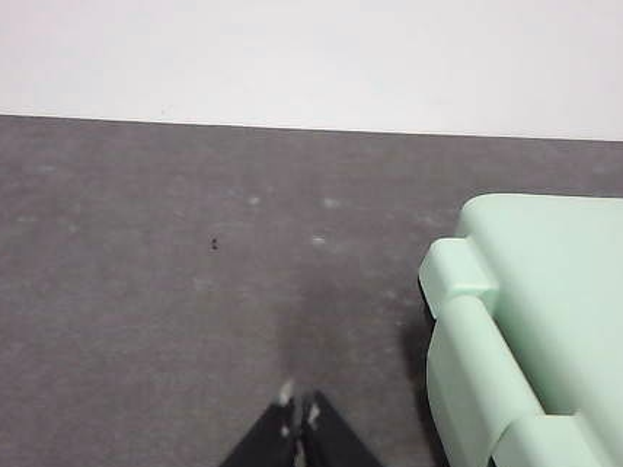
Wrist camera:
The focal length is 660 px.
**Estimate how far from the lens the surface at (112, 143) is. [inches] Format: JSON**
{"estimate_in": 24.8}

**Estimate how far from the lens the mint-green cover @ (610, 357) is. [inches] Format: JSON**
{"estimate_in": 8.9}

**Estimate how far from the lens the surface at (566, 373) is. [inches] Format: JSON**
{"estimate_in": 8.9}

**Estimate how far from the lens the surface at (396, 266) is. [inches] Format: JSON**
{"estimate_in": 17.9}

**Estimate how far from the lens the surface at (411, 236) is. [inches] Format: JSON**
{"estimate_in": 19.6}

**Estimate how far from the lens the surface at (200, 127) is. [inches] Format: JSON**
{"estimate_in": 27.2}

